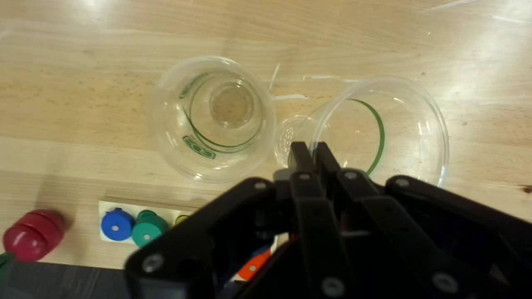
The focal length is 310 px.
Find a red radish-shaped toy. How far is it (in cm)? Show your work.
Position in the image: (38, 234)
Edges: (21, 217), (49, 252)
Span in the image = √((49 − 21)² + (252 − 217)²) = 45 px
Physical span ≈ 5.0 cm
Depth = focal length × physical span / span in the image = 310 × 5.0 / 45 = 34.4 cm
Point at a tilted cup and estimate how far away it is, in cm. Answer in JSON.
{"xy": [370, 128], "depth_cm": 34.4}
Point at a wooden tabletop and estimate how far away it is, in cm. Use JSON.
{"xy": [353, 33], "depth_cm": 30.9}
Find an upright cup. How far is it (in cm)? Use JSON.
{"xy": [213, 120], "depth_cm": 33.6}
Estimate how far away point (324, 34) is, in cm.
31.0
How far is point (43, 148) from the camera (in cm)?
36.0
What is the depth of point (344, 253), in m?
0.076
